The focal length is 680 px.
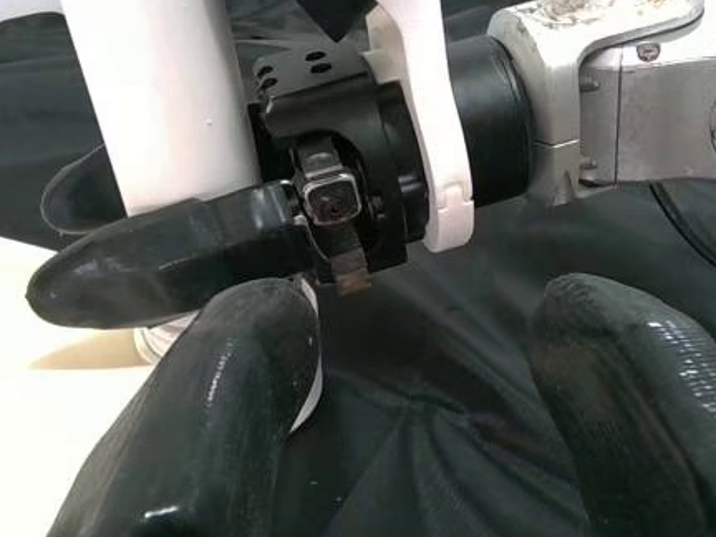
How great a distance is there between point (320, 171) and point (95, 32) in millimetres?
55

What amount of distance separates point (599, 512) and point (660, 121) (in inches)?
4.91

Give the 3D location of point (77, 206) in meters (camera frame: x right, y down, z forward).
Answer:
(-0.077, -0.017, 0.186)

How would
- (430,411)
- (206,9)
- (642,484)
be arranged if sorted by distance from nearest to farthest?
1. (642,484)
2. (206,9)
3. (430,411)

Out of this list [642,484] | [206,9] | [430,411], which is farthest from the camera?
[430,411]

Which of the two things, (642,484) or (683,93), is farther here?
(683,93)

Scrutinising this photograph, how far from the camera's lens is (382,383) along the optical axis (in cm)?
23.4

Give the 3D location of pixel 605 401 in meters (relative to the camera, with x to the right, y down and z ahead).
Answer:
(0.027, 0.015, 0.074)

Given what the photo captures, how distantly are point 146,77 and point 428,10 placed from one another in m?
0.063

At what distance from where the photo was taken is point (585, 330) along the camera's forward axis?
80mm

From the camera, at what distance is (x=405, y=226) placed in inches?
6.67

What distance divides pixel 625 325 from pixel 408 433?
0.152 metres

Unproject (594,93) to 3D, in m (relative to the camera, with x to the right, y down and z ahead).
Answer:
(0.059, -0.044, 0.170)

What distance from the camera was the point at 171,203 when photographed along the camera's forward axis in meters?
0.156

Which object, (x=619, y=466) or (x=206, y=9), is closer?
(x=619, y=466)

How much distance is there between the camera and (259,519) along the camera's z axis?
2.74 inches

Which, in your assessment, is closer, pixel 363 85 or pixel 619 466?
pixel 619 466

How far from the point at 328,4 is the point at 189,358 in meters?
0.094

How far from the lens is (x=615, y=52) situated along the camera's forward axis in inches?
6.57

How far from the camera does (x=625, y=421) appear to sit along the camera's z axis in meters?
0.070

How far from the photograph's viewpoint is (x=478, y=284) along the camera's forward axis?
270 millimetres

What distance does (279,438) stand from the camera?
0.079 m

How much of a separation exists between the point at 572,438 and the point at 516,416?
0.448ft
